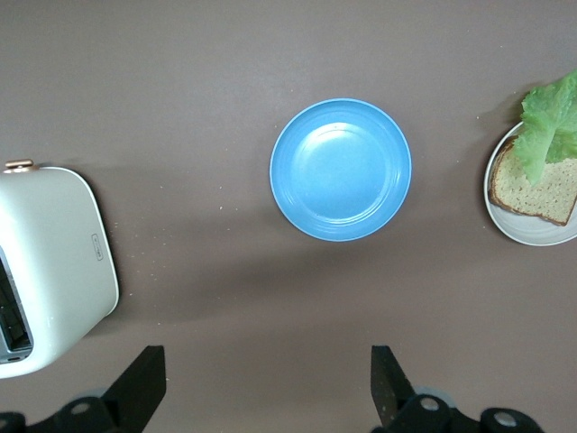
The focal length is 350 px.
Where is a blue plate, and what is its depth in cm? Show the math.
Pixel: (342, 168)
Edge pixels: (340, 98), (340, 241)
Apparent size = 241 - 98 = 143 px
Real size ≈ 20.0 cm
Distance from the camera = focal length * real size / apparent size = 350 * 20.0 / 143 = 49.0 cm
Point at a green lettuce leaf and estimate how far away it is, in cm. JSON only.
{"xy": [552, 126], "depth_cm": 46.5}
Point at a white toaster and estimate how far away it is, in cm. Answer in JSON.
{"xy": [54, 262], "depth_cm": 39.0}
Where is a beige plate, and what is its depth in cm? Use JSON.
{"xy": [532, 236], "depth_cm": 52.3}
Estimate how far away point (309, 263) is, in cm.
53.9
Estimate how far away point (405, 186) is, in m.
0.496
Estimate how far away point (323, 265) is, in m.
0.540
